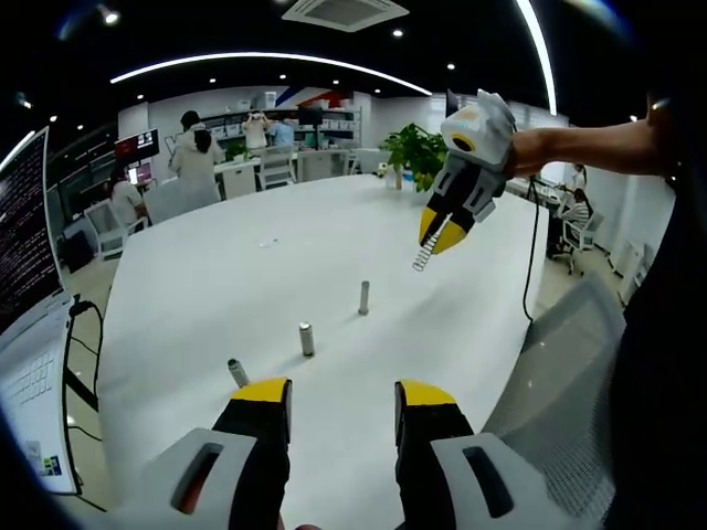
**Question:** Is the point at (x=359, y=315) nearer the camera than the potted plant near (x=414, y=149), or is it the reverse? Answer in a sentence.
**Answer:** Of the two, the point at (x=359, y=315) and the potted plant near (x=414, y=149), the one nearest the camera is the point at (x=359, y=315).

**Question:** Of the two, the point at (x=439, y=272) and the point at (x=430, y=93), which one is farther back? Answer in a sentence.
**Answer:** Of the two, the point at (x=439, y=272) and the point at (x=430, y=93), the farther is the point at (x=430, y=93).

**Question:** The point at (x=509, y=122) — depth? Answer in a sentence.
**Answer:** The scene depth at the point at (x=509, y=122) is 153 mm.

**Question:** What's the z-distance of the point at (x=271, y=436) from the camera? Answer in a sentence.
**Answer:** The point at (x=271, y=436) has a depth from the camera of 62 mm.

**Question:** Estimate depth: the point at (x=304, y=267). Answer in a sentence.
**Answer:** The point at (x=304, y=267) has a depth from the camera of 482 mm.

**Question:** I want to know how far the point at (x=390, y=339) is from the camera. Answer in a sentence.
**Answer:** The distance between the lens and the point at (x=390, y=339) is 325 mm.

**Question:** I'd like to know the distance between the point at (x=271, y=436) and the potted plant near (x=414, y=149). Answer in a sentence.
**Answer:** The point at (x=271, y=436) and the potted plant near (x=414, y=149) are 932 mm apart.

